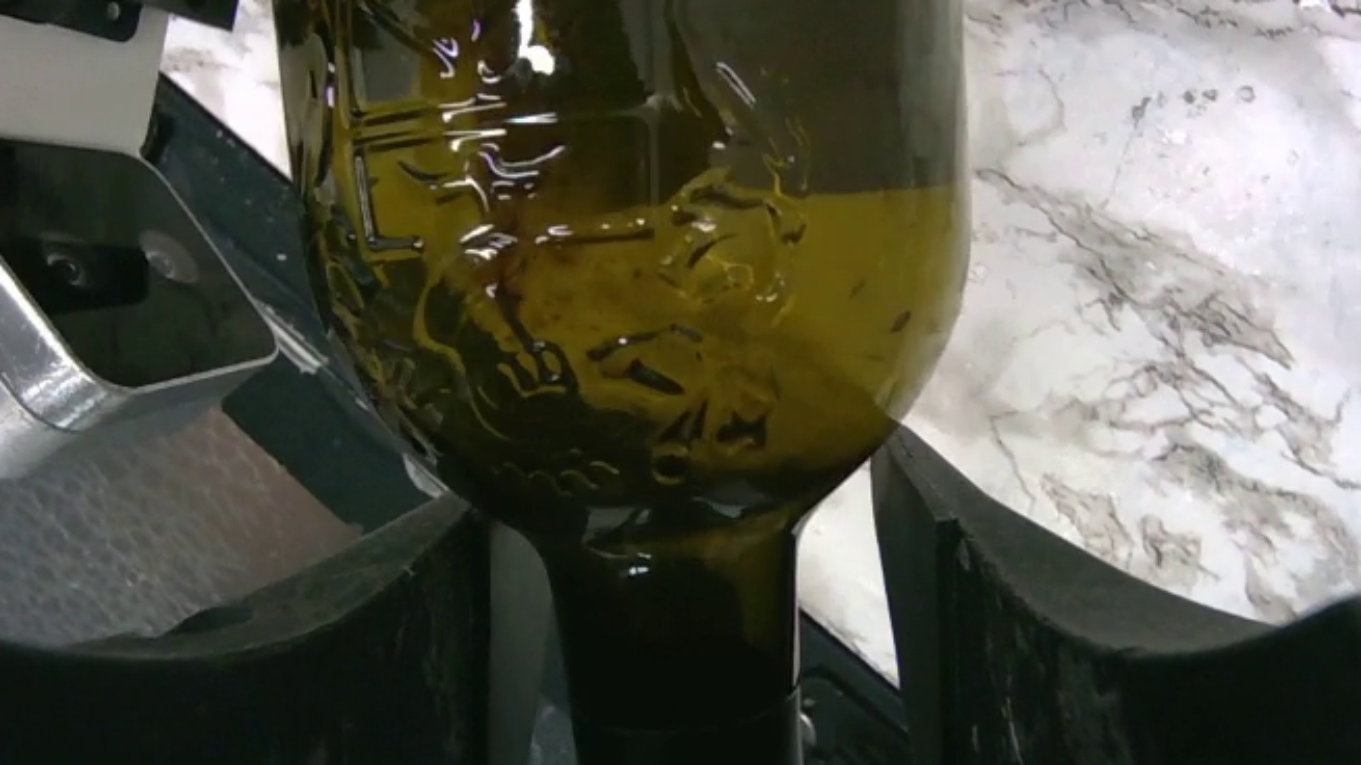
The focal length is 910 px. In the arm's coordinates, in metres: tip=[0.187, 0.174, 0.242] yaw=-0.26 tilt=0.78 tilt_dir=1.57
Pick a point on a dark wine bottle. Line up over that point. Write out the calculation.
Dark wine bottle: at (620, 13)
Where the gripper would land: (725, 440)
Gap right in the image ≈ 0.011 m (as if seen from straight overhead; perspective puts the point's pixel left of the landing spot)
Gap up in the image ≈ 0.055 m
Image right, in the arm's axes = (cos(yaw), sin(yaw)) = (cos(-0.26), sin(-0.26)) = (0.966, -0.257)
Image up, in the arm's axes = (-sin(yaw), cos(yaw)) = (0.257, 0.966)
Move = gap right · image right + gap up · image up = 0.011 · (0.966, -0.257) + 0.055 · (0.257, 0.966) = (0.025, 0.050) m
Goal = tip + move = (0.187, 0.174) + (0.025, 0.050) = (0.212, 0.224) m
Length of the move = √(0.025² + 0.050²) = 0.056 m
Lined up before the move (within 0.02 m)? 0.056 ≥ 0.02, so no
